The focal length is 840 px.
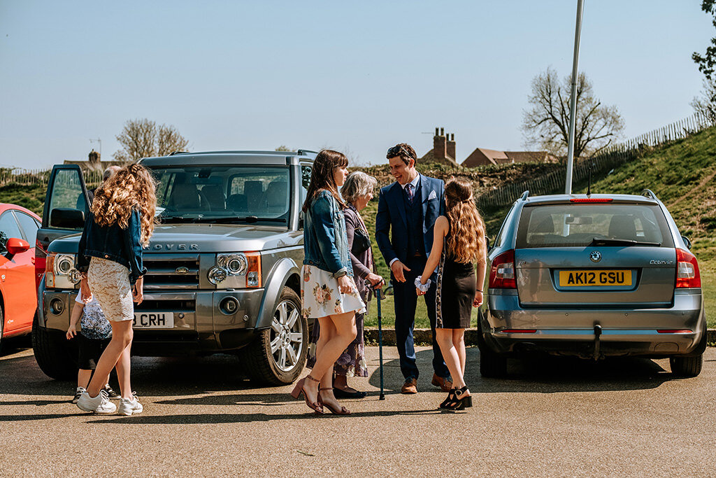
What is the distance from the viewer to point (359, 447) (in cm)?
536

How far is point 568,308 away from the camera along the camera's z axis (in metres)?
7.26

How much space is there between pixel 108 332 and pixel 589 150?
67.1m

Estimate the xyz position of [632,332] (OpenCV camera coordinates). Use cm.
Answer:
(236, 81, 719)

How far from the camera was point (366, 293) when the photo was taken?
729 centimetres

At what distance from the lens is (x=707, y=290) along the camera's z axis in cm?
1570

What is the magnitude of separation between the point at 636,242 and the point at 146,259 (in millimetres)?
4303

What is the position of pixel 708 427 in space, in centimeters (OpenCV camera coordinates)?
(249, 134, 594)

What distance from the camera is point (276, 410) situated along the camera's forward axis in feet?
21.6

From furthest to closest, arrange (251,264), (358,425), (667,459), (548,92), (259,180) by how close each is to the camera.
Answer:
1. (548,92)
2. (259,180)
3. (251,264)
4. (358,425)
5. (667,459)

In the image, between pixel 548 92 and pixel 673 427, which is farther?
pixel 548 92

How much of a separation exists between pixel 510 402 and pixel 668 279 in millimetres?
1783

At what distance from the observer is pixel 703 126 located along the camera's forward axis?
147 ft

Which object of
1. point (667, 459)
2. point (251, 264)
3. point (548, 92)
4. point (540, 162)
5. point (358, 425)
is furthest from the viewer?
point (548, 92)

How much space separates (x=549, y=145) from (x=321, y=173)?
68.1 metres

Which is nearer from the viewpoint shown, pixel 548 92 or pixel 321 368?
pixel 321 368

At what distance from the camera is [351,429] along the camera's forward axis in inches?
233

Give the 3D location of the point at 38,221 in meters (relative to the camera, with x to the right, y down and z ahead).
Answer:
(-4.10, -0.22, 10.70)

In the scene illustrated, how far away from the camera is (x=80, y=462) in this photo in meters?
4.97

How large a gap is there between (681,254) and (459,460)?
3.45 m

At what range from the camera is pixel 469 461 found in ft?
16.3

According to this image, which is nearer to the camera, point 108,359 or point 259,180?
point 108,359

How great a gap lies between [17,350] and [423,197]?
5846 mm
